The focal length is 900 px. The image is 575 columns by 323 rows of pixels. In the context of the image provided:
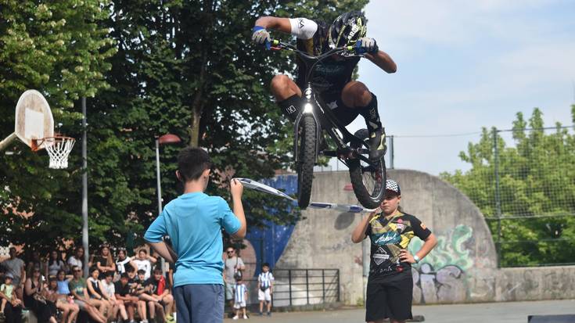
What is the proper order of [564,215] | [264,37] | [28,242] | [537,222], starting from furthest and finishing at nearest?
[537,222], [564,215], [28,242], [264,37]

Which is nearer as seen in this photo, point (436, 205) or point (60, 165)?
point (60, 165)

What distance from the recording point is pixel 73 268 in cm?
1953

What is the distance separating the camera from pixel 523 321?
62.8ft

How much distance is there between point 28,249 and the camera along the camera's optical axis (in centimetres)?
2523

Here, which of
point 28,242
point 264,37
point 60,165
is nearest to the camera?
point 264,37

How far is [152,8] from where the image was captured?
27.0 meters

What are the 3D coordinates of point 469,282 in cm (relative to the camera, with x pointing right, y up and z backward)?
(652, -434, -3209)

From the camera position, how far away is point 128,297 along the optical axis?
19969mm

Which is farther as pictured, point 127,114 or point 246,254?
point 246,254

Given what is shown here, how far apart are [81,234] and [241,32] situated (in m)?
7.57

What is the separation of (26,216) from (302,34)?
19021 millimetres

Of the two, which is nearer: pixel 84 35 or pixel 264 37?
pixel 264 37

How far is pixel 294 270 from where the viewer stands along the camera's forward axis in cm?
3222

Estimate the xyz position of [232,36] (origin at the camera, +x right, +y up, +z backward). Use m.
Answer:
(-1.63, 3.73, -26.75)

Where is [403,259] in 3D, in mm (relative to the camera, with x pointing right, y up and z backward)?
(1206, -1019, -9344)

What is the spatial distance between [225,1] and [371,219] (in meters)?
18.7

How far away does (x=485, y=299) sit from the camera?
31859 mm

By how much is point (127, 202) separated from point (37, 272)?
24.3ft

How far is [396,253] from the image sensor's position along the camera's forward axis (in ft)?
30.7

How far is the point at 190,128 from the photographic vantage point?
27203 millimetres

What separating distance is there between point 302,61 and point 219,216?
2801 millimetres

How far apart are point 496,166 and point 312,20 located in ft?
79.8
